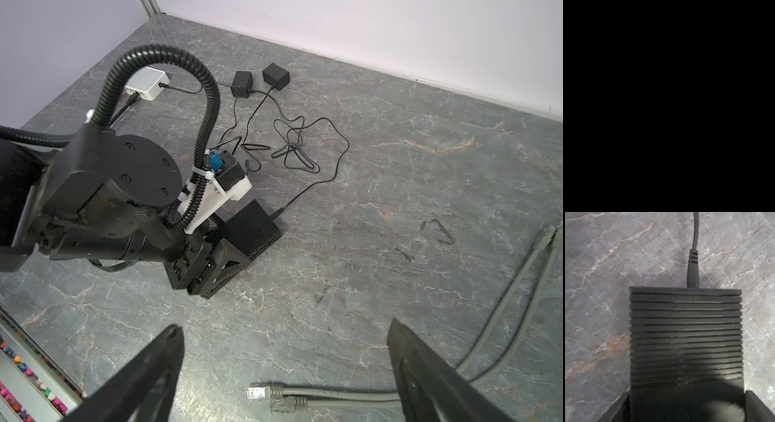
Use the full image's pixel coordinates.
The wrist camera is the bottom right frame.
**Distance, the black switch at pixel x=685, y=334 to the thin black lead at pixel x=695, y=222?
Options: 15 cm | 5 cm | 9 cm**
9 cm

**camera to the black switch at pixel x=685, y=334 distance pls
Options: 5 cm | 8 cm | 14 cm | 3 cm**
8 cm

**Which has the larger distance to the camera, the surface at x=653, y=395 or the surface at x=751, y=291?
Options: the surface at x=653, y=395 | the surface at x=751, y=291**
the surface at x=751, y=291

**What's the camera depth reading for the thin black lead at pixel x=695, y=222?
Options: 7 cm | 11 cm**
11 cm

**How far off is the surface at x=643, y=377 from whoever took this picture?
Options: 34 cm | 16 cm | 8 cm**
8 cm

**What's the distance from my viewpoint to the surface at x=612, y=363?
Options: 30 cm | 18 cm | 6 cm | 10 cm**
10 cm

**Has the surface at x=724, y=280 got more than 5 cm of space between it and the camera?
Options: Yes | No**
Yes

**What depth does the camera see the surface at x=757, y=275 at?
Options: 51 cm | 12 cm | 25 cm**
12 cm

